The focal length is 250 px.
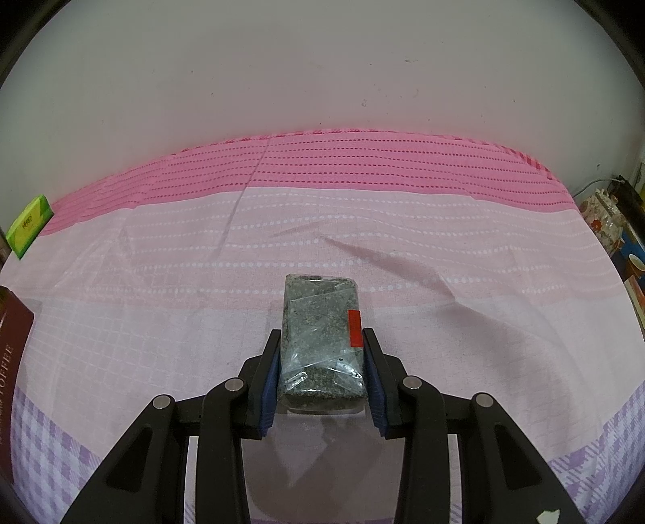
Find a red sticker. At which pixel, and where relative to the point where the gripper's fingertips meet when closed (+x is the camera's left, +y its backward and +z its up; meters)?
(355, 328), offset (-0.014, 0.023, 0.012)

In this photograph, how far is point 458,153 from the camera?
10.64 inches

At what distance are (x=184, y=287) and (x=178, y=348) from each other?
46mm

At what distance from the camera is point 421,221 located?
19.0 cm

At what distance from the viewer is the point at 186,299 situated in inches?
5.78

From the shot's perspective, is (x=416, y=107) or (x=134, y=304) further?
(x=416, y=107)

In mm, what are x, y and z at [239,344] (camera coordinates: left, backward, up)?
(45, -128, -39)

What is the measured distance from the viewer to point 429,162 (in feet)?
0.847

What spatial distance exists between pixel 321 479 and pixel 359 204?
195 mm

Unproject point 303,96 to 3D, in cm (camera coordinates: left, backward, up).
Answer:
(2.5, -27.4, 24.0)

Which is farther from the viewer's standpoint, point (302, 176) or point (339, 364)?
point (302, 176)

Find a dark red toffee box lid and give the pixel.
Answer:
(12,343)

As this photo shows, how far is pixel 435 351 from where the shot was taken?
4.73 inches

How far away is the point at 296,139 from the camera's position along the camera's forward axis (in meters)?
0.295

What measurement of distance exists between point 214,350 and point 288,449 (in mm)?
67

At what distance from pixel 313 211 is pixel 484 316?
0.150m

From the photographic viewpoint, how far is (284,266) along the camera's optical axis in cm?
16.2

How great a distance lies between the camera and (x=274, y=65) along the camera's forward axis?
23.8 centimetres

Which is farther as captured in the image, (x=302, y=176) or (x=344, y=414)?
(x=302, y=176)
